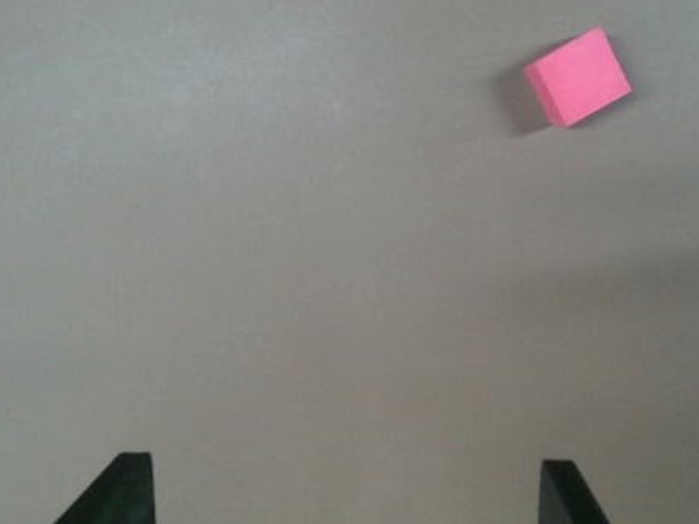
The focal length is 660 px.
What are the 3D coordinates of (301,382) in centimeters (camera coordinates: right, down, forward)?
(-4.8, 12.1, 67.0)

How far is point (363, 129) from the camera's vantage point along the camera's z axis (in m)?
0.608

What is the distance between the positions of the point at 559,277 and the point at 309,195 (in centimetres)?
25.0

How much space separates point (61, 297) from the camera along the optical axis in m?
0.678

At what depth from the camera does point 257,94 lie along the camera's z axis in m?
0.611

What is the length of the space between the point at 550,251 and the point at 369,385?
0.222 metres

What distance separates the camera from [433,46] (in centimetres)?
58.4

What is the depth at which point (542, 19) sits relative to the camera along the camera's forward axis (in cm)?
56.8

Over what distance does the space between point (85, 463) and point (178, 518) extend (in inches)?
4.51

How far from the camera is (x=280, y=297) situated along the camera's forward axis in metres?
0.653

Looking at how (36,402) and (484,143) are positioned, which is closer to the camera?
(484,143)

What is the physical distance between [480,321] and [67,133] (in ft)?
1.433

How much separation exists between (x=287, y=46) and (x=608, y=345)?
0.415 meters

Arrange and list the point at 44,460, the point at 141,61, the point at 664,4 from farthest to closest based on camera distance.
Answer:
the point at 44,460 > the point at 141,61 > the point at 664,4

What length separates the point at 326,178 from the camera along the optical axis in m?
0.621

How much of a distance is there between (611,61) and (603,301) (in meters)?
0.226

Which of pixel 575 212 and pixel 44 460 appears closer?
pixel 575 212

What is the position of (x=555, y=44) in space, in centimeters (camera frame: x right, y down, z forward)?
(18.4, -19.4, 57.1)

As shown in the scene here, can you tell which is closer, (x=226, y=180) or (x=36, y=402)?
(x=226, y=180)

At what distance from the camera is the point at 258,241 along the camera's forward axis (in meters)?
0.642

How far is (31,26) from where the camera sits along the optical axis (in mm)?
621

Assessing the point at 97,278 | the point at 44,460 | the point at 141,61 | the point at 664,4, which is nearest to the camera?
the point at 664,4

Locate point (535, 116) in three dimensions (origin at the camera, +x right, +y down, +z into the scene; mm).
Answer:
(169, -133, 587)
